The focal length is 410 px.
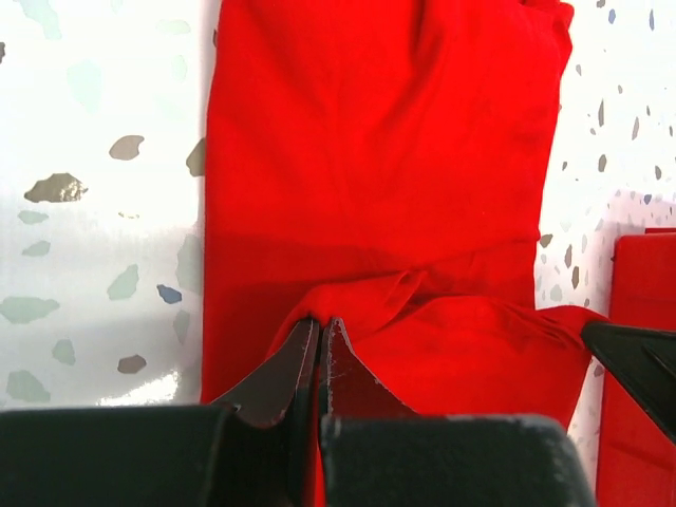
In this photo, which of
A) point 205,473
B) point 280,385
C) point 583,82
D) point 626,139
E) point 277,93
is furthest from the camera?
point 626,139

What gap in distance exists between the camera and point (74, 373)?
157 mm

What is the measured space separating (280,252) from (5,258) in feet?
0.335

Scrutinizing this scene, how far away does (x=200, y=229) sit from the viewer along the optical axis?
0.180m

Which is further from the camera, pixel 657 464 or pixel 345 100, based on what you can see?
pixel 657 464

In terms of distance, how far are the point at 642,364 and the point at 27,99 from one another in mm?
317

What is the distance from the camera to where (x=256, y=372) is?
0.093m

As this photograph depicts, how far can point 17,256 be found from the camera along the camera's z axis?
0.145 metres

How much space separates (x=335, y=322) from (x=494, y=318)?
157 mm

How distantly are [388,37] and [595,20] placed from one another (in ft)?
0.854

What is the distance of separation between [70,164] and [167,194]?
0.035 m

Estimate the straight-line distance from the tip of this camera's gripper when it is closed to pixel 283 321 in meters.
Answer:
0.051

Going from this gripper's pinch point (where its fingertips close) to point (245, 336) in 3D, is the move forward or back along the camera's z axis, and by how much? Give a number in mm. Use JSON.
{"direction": "forward", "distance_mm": 38}

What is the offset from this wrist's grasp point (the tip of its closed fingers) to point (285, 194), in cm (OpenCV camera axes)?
(-1.9, -5.3, 4.5)

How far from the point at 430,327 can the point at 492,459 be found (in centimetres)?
20.7

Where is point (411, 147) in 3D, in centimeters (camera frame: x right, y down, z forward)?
(3.7, -6.1, 23.0)

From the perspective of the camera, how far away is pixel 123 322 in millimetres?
165

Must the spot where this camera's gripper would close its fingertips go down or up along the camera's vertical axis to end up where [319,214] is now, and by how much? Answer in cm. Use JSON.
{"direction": "up", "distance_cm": 4.5}

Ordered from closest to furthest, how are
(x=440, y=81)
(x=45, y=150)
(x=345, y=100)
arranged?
(x=45, y=150) → (x=345, y=100) → (x=440, y=81)

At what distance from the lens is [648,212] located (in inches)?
17.52

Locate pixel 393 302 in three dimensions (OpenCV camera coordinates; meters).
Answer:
(0.026, 0.024, 0.217)

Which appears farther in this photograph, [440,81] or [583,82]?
[583,82]

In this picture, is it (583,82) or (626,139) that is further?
(626,139)

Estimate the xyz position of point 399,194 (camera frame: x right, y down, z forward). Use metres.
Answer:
(0.031, -0.034, 0.229)

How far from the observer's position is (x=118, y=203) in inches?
6.38

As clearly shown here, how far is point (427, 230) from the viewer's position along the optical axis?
9.49 inches

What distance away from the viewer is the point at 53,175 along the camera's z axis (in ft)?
0.491
